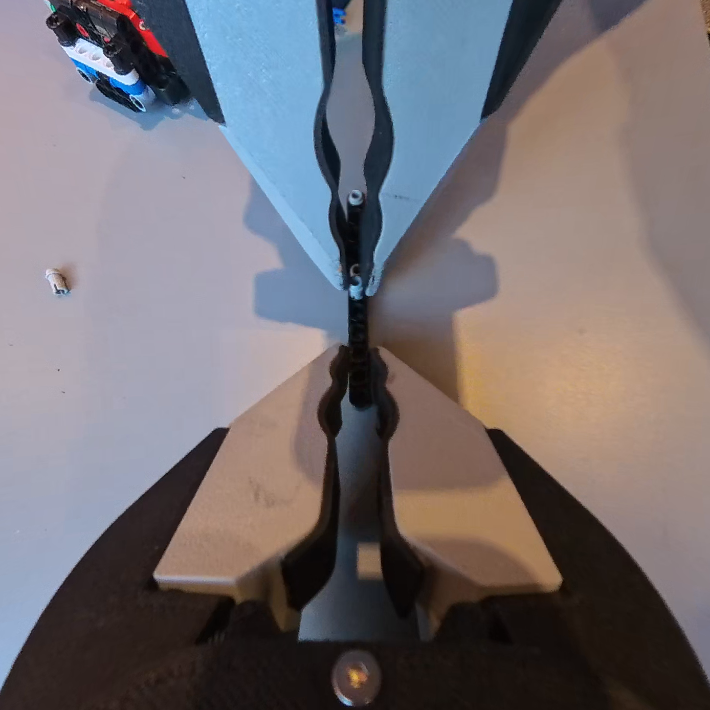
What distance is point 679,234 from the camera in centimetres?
16.0

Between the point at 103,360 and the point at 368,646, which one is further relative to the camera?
the point at 103,360

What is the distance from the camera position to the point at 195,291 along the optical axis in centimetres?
17.0

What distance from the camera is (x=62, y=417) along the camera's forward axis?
15.7cm

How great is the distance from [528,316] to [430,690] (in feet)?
0.442

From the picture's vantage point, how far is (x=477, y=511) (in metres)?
0.073

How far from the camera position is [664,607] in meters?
0.057

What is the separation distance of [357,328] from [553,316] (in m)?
0.073

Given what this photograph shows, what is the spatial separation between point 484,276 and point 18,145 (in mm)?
217

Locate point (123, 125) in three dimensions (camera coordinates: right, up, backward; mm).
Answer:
(-105, 102, -199)

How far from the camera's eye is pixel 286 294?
16.6cm

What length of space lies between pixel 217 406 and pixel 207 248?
0.220 ft

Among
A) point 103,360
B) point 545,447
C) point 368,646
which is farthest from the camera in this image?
point 103,360

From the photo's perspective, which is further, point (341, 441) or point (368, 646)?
point (341, 441)

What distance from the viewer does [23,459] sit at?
0.153 metres

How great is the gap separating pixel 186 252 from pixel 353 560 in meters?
0.137

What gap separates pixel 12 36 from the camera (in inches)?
8.74

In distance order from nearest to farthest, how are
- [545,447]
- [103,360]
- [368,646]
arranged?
[368,646] < [545,447] < [103,360]

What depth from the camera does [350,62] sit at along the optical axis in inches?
7.88

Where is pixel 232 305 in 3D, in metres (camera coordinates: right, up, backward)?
(-0.048, 0.018, -0.167)

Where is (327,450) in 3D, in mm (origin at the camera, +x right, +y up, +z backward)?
(-6, -22, -89)

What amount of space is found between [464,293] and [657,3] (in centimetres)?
16.5

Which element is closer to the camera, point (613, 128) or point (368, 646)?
point (368, 646)
